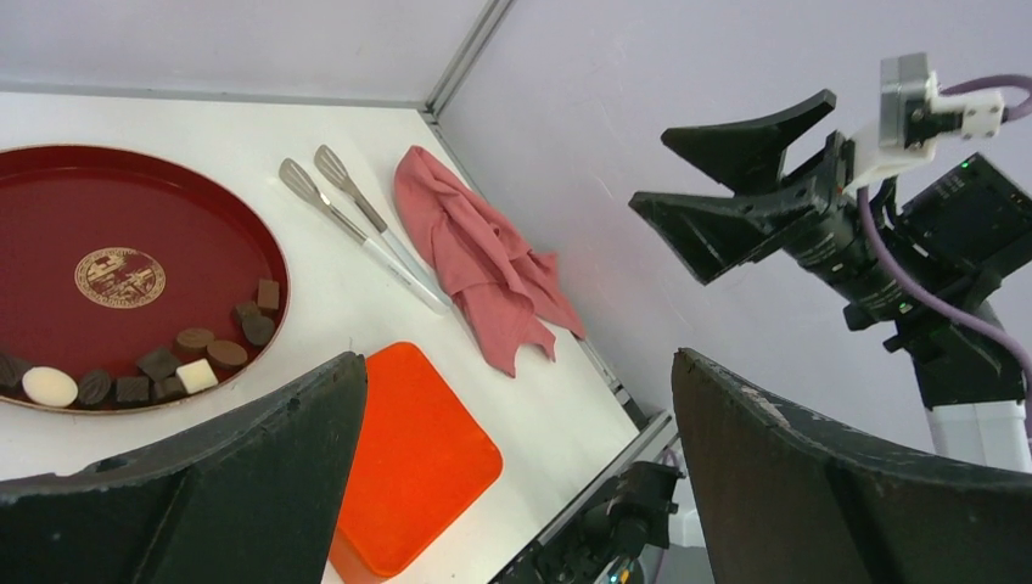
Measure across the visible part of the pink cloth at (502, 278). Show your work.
True size ≈ 36.9 cm
Opposite edges: (421, 148), (553, 359)
Apparent size = √((553 − 421)² + (359 − 148)²) = 249 px
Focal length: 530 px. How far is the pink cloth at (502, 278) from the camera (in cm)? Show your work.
Depth = focal length × true size / apparent size = 530 × 36.9 / 249 = 78.5 cm
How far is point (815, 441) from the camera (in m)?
0.08
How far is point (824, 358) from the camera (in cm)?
74.1
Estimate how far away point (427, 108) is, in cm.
103.8
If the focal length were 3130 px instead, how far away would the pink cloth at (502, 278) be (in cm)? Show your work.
Depth = focal length × true size / apparent size = 3130 × 36.9 / 249 = 463.8 cm
